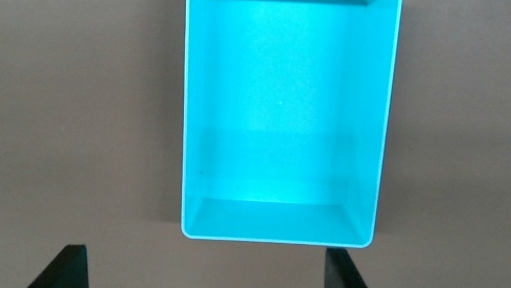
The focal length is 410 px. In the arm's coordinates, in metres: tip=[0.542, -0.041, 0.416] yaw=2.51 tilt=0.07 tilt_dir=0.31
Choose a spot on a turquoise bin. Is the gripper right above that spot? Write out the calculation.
Turquoise bin: pixel (291, 56)
Where the gripper would land: (237, 100)
Gap right in the image ≈ 0.073 m
Gap up in the image ≈ 0.062 m
Image right, in the arm's axes = (cos(yaw), sin(yaw)) = (cos(2.51), sin(2.51)) = (-0.807, 0.590)
Image up, in the arm's axes = (-sin(yaw), cos(yaw)) = (-0.590, -0.807)
Move = gap right · image right + gap up · image up = 0.073 · (-0.807, 0.590) + 0.062 · (-0.590, -0.807) = (-0.095, -0.007) m
New position = tip + move = (0.542, -0.041) + (-0.095, -0.007) = (0.447, -0.048) m
Length of the move = √((-0.095)² + (-0.007)²) = 0.095 m
Lined up (within 0.02 m)? 0.095 ≥ 0.02, so no
